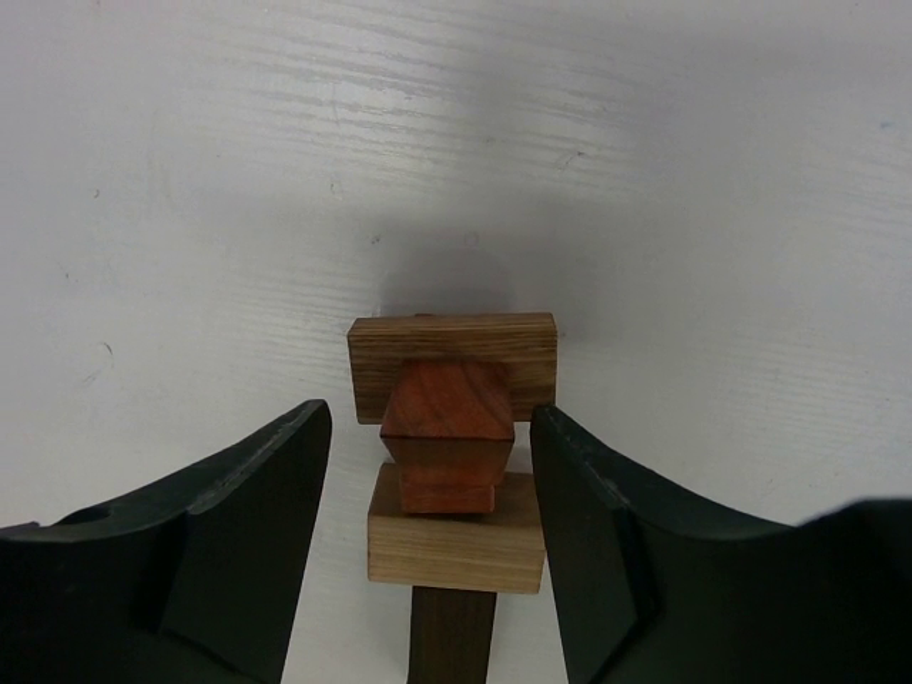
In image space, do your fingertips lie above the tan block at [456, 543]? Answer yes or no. yes
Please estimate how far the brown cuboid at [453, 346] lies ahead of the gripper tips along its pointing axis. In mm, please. 18 mm
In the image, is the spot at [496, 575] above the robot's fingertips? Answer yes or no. no
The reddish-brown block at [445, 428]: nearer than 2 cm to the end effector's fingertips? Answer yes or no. yes
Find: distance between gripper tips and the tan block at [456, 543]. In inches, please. 2.2 in
